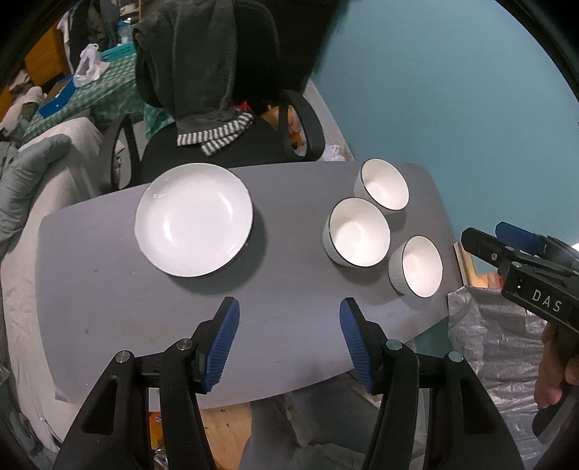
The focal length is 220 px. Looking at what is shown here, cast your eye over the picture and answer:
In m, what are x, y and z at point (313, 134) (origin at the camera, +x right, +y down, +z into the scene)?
(0.064, -0.277, 0.516)

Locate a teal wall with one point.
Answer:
(452, 90)

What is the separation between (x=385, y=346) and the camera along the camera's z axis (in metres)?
0.075

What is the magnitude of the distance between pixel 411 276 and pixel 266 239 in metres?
0.285

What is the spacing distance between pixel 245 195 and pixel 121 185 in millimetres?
1141

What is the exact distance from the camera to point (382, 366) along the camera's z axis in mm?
67

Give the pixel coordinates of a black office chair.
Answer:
[297, 126]

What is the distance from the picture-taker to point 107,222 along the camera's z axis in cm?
29.0

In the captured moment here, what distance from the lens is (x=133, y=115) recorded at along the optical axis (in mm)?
1020

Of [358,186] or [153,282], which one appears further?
[358,186]

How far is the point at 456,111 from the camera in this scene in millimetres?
347

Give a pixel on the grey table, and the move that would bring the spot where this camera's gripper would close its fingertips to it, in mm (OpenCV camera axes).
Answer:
(108, 289), offset (-290, 39, 134)

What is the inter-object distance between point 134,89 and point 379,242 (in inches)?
59.76

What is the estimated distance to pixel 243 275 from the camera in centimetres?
32.7

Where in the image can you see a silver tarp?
[488,343]

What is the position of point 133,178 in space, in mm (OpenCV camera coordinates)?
(-472, -197, 536)

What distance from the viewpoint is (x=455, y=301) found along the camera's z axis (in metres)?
0.385

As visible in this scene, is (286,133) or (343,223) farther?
(286,133)

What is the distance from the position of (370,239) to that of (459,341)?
0.380 m

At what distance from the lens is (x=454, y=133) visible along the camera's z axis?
38.2 centimetres

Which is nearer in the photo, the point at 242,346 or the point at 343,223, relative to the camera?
the point at 242,346
